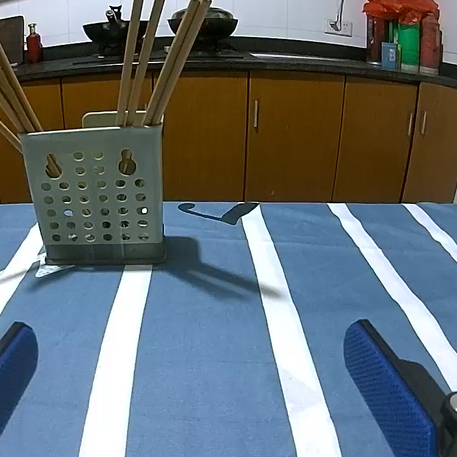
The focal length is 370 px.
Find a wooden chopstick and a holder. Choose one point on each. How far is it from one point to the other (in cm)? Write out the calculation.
Wooden chopstick: pixel (121, 116), depth ≈ 30.7 cm
Holder: pixel (101, 214), depth ≈ 35.5 cm
Difference in the image plane ≈ 8.8 cm
Depth difference = 35.5 - 30.7 = 4.8 cm
Straight-line distance = √(difference in the image plane² + depth difference²) = √(8.8² + 4.8²) = 10.0 cm
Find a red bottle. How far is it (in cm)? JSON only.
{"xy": [34, 44], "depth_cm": 174.5}
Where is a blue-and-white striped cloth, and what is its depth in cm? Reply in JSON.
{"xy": [192, 453], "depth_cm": 19.6}
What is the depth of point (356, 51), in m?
1.842
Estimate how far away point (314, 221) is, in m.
0.468
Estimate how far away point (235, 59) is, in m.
1.408
